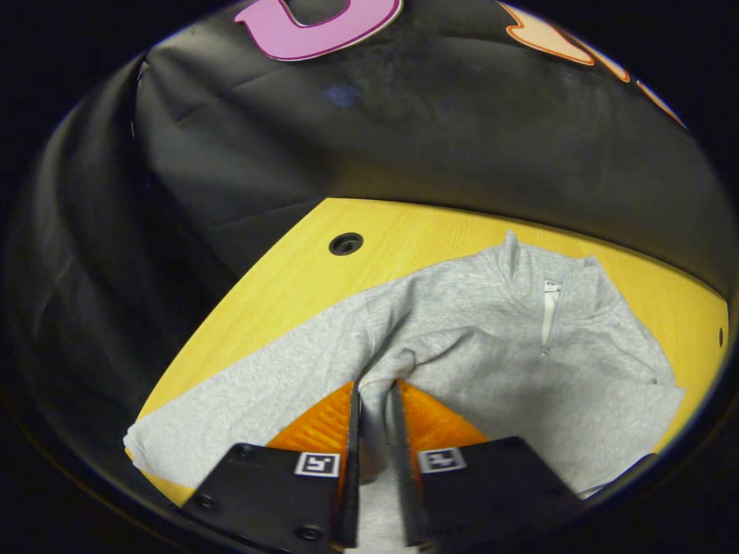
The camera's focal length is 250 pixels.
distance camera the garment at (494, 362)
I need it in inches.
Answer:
Close to 7.0 inches.
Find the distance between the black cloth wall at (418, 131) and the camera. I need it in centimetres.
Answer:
28.1 centimetres, roughly.
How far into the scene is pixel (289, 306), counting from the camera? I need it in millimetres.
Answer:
317 millimetres.
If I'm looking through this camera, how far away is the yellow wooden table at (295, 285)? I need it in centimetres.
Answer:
34.6 centimetres or so.
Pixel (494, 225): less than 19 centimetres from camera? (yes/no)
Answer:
no
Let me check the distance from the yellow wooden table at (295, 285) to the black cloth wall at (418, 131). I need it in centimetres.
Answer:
Roughly 30.2 centimetres in a straight line.
